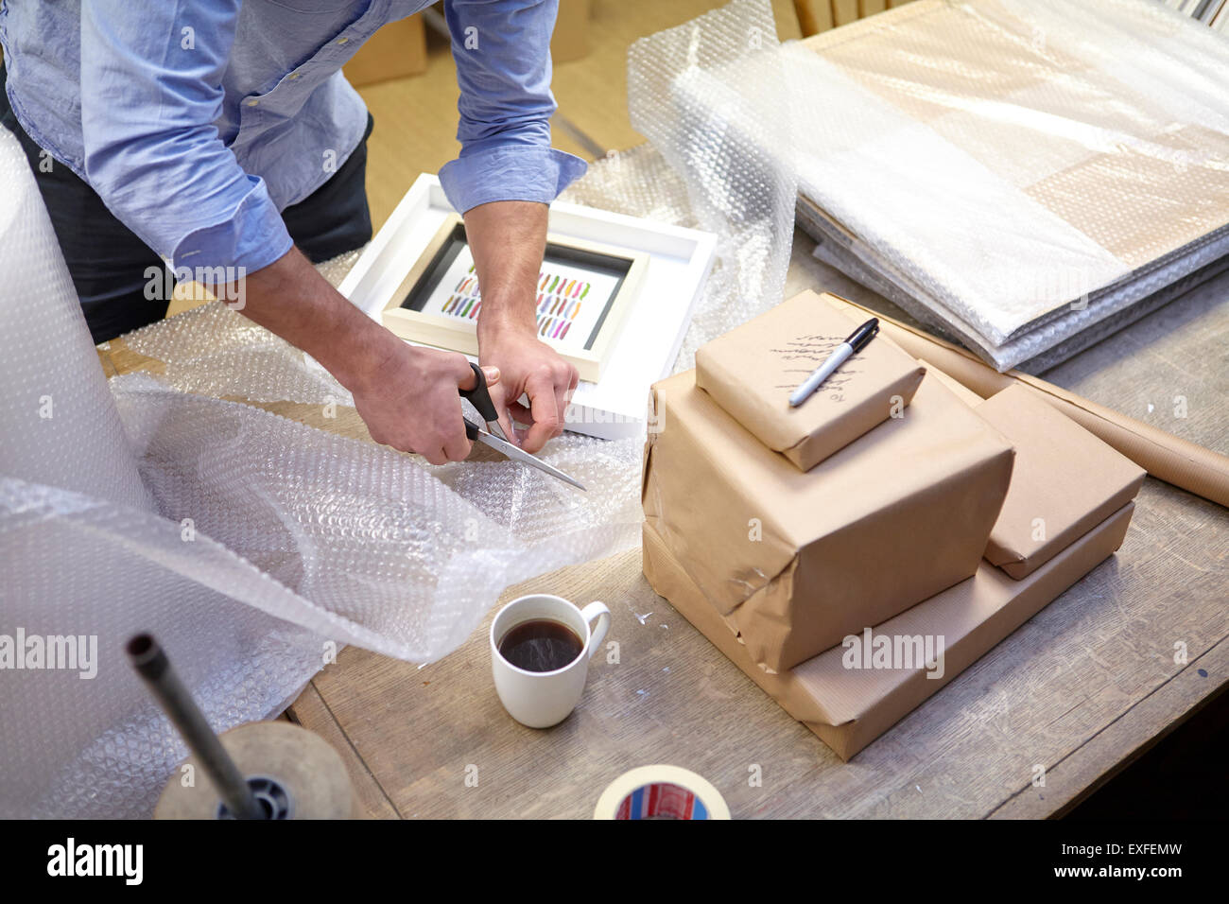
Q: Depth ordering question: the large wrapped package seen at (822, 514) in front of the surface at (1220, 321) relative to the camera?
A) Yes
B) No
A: A
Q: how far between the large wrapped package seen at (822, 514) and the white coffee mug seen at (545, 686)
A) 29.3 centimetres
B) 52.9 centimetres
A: A
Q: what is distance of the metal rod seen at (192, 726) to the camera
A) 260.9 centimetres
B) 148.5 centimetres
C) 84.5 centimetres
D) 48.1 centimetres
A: C
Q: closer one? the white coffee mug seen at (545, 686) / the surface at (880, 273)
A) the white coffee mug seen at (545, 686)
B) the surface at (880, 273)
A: A
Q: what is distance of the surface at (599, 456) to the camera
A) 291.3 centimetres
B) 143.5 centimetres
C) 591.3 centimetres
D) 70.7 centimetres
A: B
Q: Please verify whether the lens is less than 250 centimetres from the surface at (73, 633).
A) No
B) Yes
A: B
